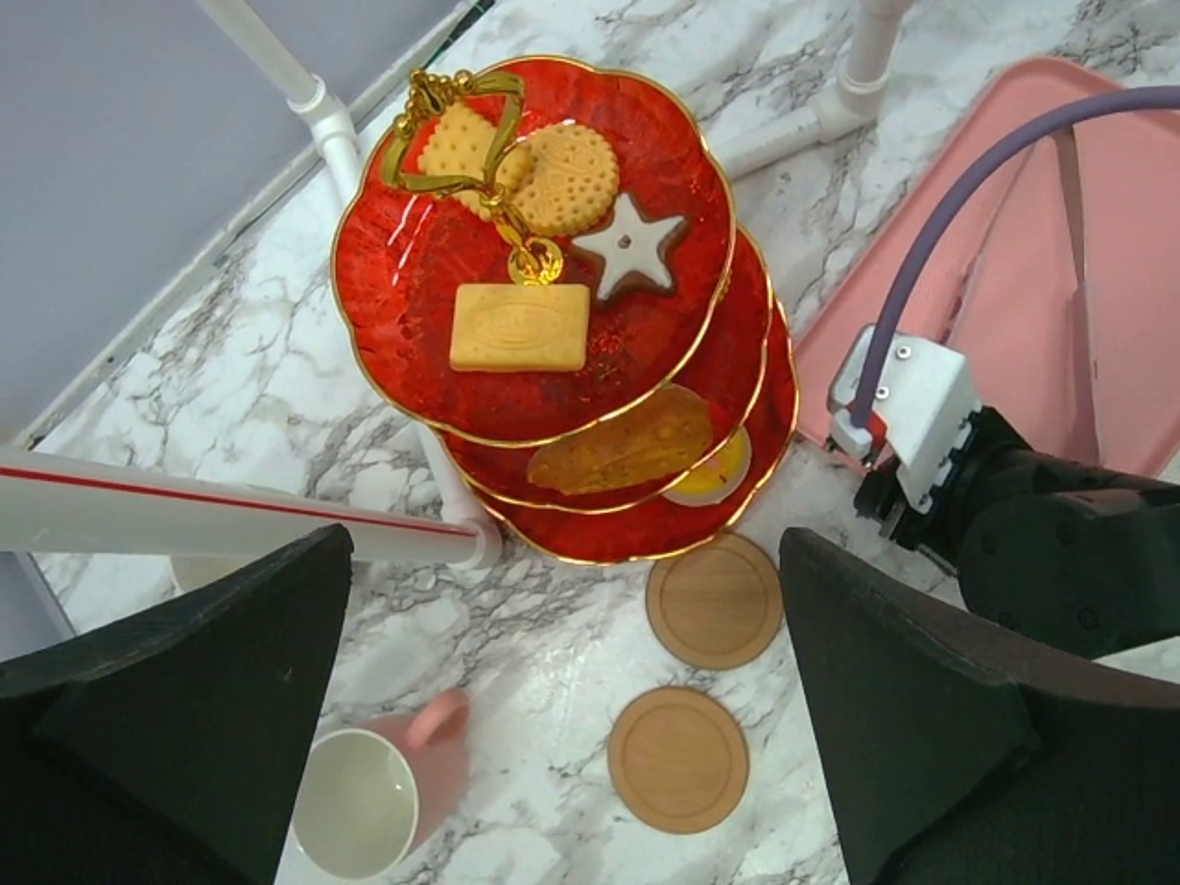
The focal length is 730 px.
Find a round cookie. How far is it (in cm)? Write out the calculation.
Position in the image: (566, 192)
Opposite edges: (526, 179), (618, 179)
Size in the image = 618 - 526 = 92 px
Actual size: about 3.8 cm
Depth = focal length * actual size / size in the image = 730 * 3.8 / 92 = 30.2 cm
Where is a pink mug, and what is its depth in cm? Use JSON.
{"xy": [382, 778], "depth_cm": 49.0}
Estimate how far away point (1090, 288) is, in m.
0.460
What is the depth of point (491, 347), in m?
0.290
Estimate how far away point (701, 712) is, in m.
0.464
